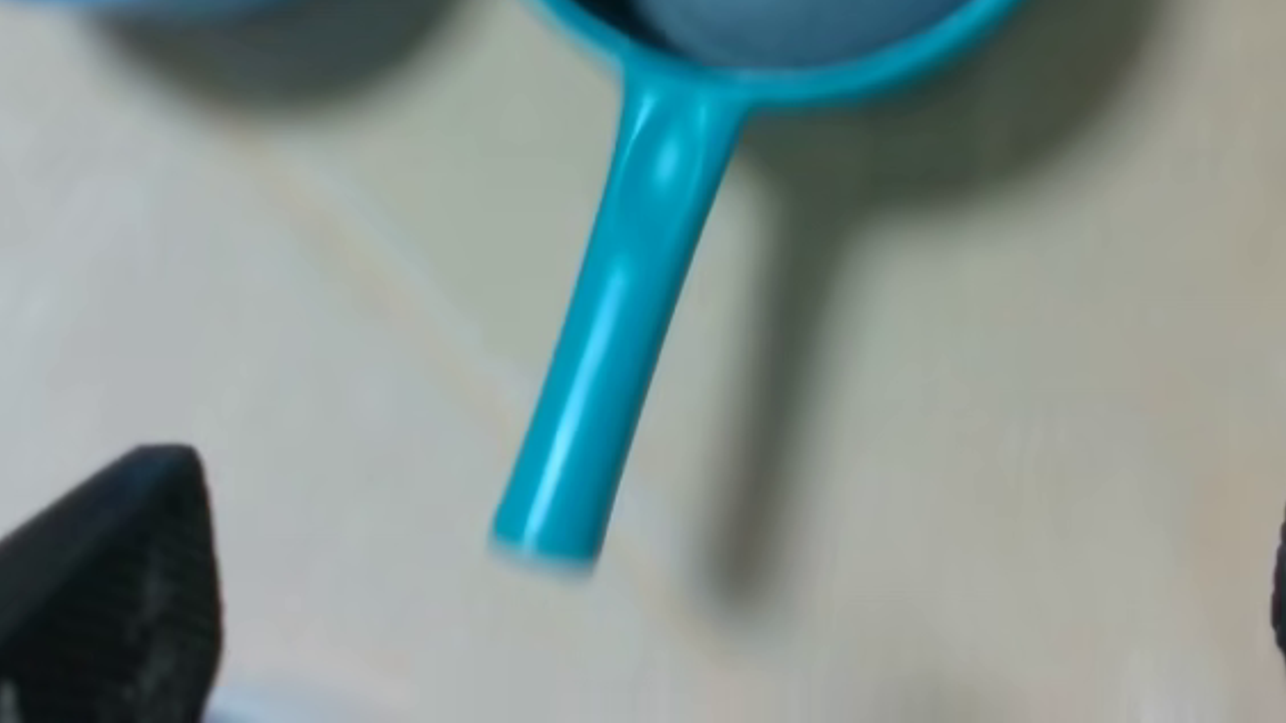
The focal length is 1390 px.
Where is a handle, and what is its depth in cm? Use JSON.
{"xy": [680, 131], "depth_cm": 21.2}
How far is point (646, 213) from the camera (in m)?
0.21
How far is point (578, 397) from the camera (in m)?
0.21
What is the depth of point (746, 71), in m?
0.27
